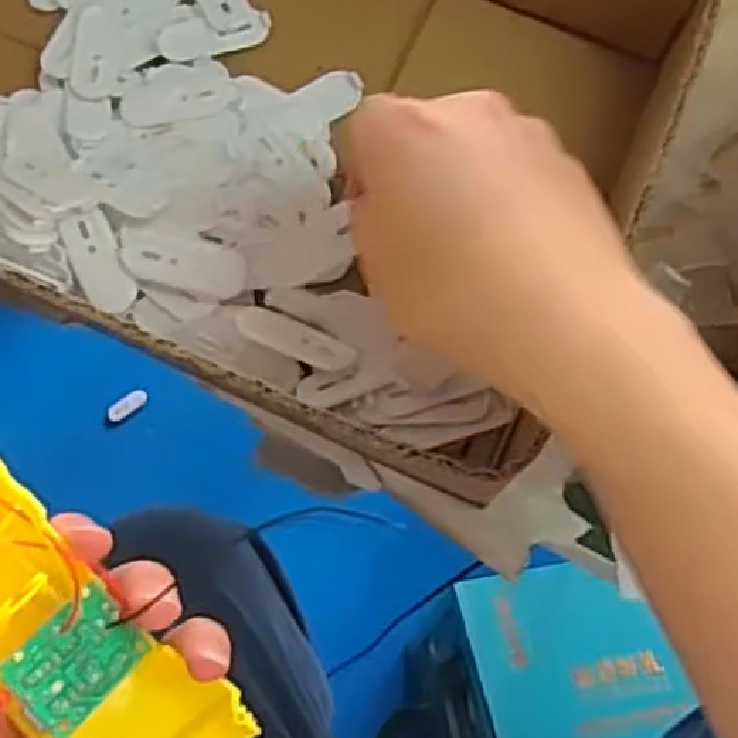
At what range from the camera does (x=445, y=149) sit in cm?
28.9

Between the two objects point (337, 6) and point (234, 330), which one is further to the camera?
point (337, 6)

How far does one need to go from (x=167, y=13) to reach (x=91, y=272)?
132 millimetres

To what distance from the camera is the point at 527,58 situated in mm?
429

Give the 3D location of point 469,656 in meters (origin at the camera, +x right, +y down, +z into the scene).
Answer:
(0.083, 0.242, 0.875)

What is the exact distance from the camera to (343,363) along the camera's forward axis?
1.249 ft

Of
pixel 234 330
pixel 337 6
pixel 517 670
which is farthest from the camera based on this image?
pixel 517 670

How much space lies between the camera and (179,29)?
43.0 cm

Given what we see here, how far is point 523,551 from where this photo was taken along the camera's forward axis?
1.288ft

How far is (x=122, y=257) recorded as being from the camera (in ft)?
1.248

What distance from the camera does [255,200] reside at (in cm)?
40.5

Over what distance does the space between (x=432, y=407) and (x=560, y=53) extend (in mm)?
169

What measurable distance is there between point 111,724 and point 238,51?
28.4 cm

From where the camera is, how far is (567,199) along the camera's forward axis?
29.4 centimetres

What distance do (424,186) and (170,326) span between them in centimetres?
14.0

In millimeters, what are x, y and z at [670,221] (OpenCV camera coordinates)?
(124, -62, 427)

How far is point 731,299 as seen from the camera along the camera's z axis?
418 millimetres

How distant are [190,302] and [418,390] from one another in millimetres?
95

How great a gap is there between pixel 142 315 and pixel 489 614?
54.6 cm

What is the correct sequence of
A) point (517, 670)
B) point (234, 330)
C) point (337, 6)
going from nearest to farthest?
point (234, 330) < point (337, 6) < point (517, 670)

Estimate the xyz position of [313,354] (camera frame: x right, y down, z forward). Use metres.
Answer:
(-0.022, -0.006, 0.381)
